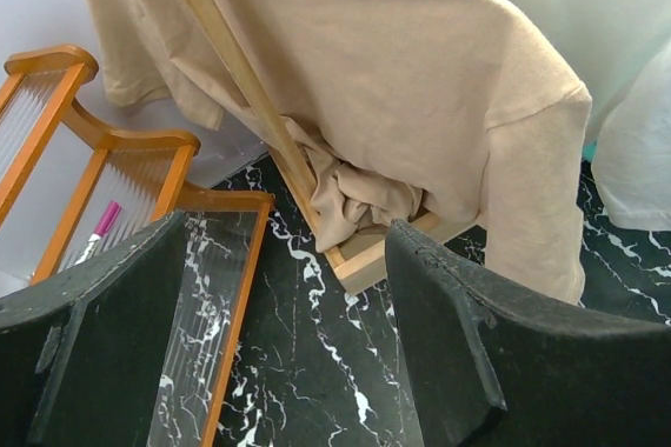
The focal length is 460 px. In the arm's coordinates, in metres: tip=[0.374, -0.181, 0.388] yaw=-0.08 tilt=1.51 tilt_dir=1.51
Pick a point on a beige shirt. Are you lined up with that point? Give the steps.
Beige shirt: at (416, 87)
Going straight down, the gripper lands at: (413, 411)
Gap right in the image ≈ 0.053 m
Gap up in the image ≈ 0.121 m
Image right, in the arm's axes = (cos(yaw), sin(yaw)) = (cos(-0.08), sin(-0.08)) = (0.997, -0.080)
Image up, in the arm's axes = (-sin(yaw), cos(yaw)) = (0.080, 0.997)
Move = gap right · image right + gap up · image up = 0.053 · (0.997, -0.080) + 0.121 · (0.080, 0.997) = (0.063, 0.116) m
Target = tip + move = (0.374, -0.181) + (0.063, 0.116) = (0.437, -0.065) m
Length of the move = √(0.063² + 0.116²) = 0.132 m
Lined up (within 0.02 m)? 0.132 ≥ 0.02, so no
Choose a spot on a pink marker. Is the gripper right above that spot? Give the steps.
Pink marker: at (112, 212)
Going straight down, the gripper lands at: (413, 411)
Gap right in the image ≈ -0.275 m
Gap up in the image ≈ 0.182 m
Image right, in the arm's axes = (cos(yaw), sin(yaw)) = (cos(-0.08), sin(-0.08)) = (0.997, -0.080)
Image up, in the arm's axes = (-sin(yaw), cos(yaw)) = (0.080, 0.997)
Move = gap right · image right + gap up · image up = -0.275 · (0.997, -0.080) + 0.182 · (0.080, 0.997) = (-0.260, 0.203) m
Target = tip + move = (0.374, -0.181) + (-0.260, 0.203) = (0.114, 0.022) m
Length of the move = √((-0.260)² + 0.203²) = 0.330 m
Lined up (within 0.02 m)? 0.330 ≥ 0.02, so no
